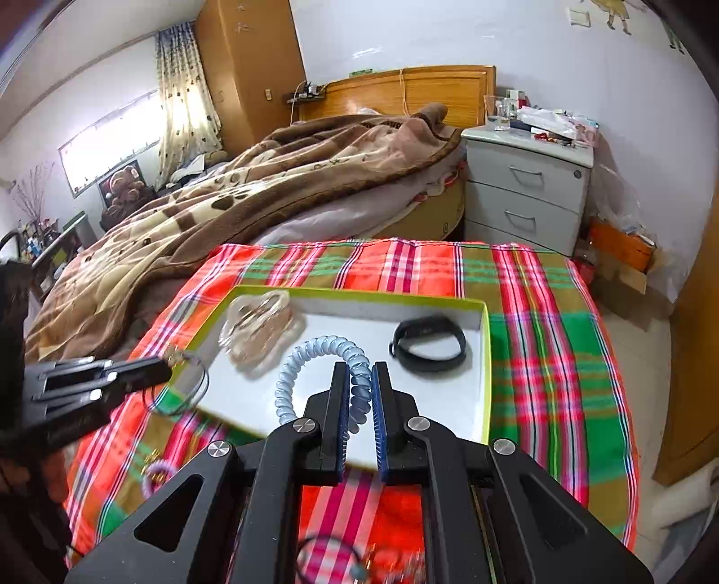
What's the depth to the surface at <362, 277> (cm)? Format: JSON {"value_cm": 32.2}
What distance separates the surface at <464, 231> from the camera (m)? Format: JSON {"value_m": 0.895}
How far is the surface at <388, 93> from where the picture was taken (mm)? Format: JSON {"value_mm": 1150}
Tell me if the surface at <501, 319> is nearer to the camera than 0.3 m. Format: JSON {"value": true}
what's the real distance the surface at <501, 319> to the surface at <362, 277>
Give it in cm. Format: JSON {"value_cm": 16.2}
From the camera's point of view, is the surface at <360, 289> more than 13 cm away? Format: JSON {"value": true}
